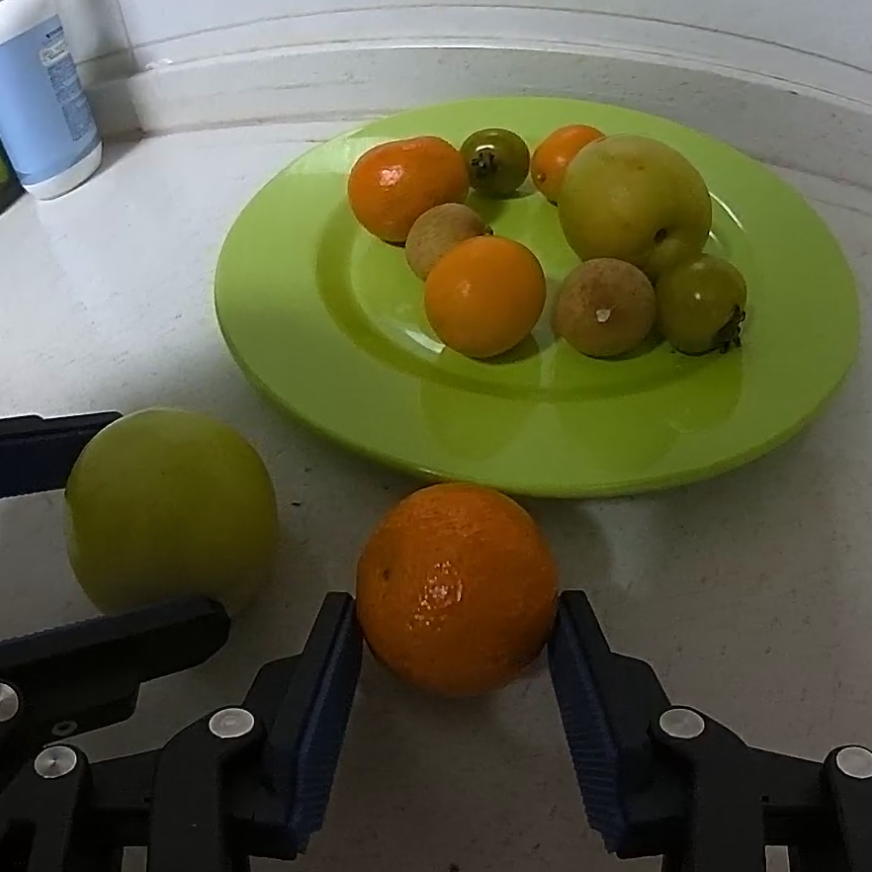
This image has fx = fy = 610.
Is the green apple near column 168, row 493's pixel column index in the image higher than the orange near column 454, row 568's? no
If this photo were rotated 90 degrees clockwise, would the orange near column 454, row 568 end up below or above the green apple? below
